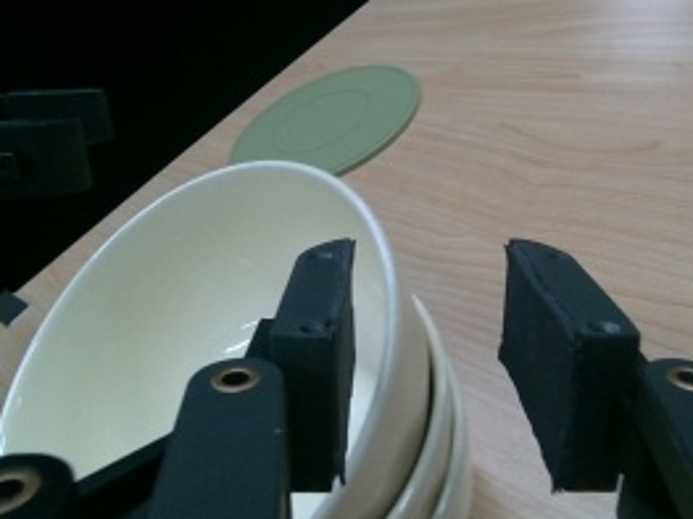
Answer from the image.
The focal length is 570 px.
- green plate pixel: (333, 117)
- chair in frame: N
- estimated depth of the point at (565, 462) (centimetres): 7.8
